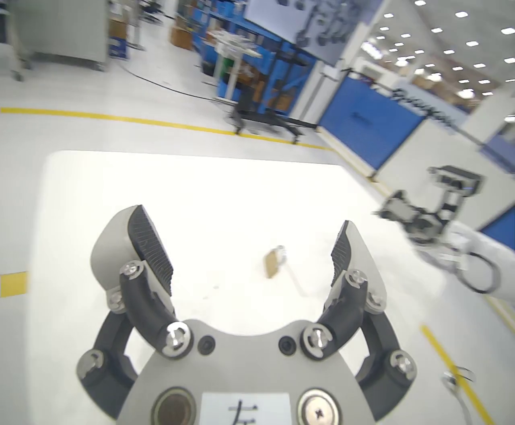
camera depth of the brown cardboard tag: 345 mm
